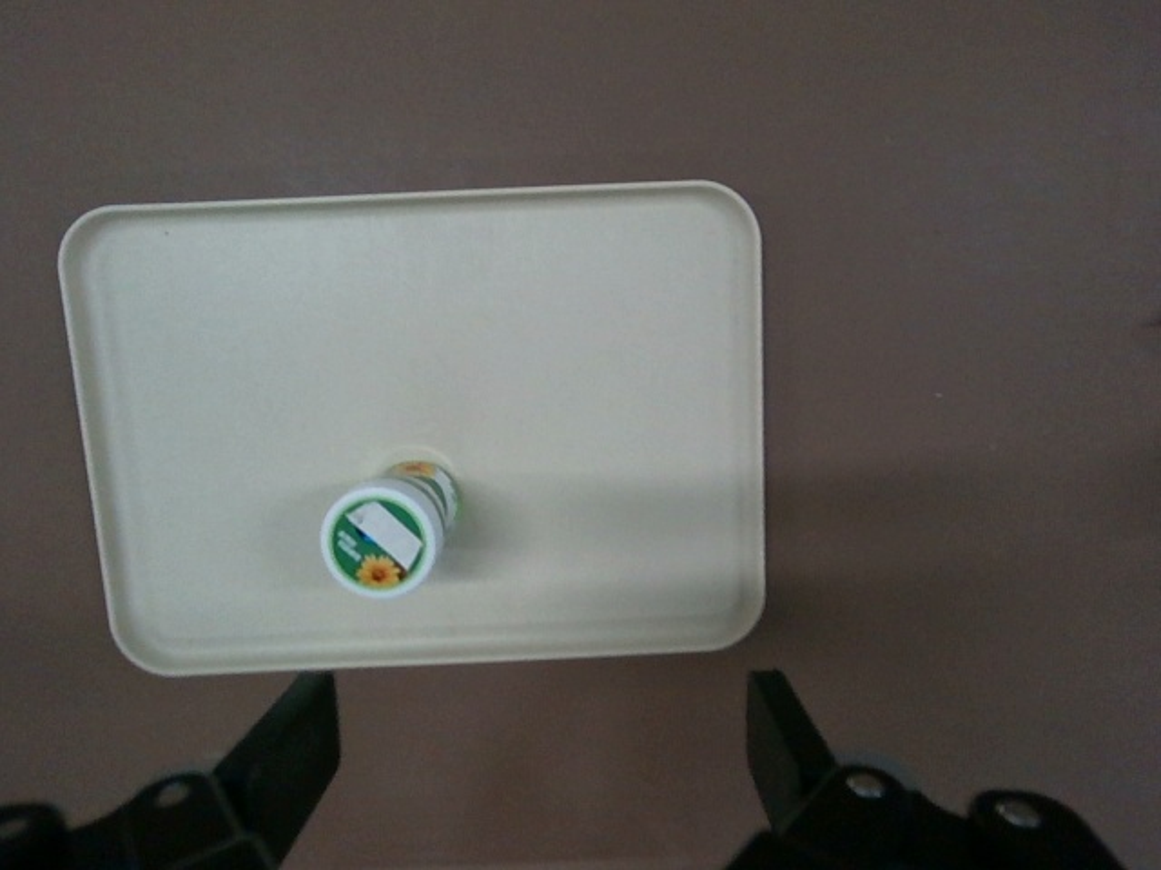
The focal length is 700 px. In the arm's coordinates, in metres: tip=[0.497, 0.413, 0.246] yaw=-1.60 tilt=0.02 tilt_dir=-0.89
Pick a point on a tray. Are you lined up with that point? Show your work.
Tray: at (554, 343)
Going straight down, the gripper lands at: (569, 476)
Error right in the picture ~ -0.006 m
Error up in the picture ~ 0.077 m
Picture right, in the arm's axes = (cos(yaw), sin(yaw)) = (cos(-1.60), sin(-1.60)) = (-0.029, -1.000)
Picture up, in the arm's axes = (-sin(yaw), cos(yaw)) = (1.000, -0.029)
Move = error right * picture right + error up * picture up = -0.006 * (-0.029, -1.000) + 0.077 * (1.000, -0.029) = (0.077, 0.004) m
Target = tip + move = (0.497, 0.413) + (0.077, 0.004) = (0.574, 0.417) m
Distance to move = sqrt(0.077**2 + 0.004**2) = 0.077 m
Lined up (within 0.02 m)? 0.077 >= 0.02, so no
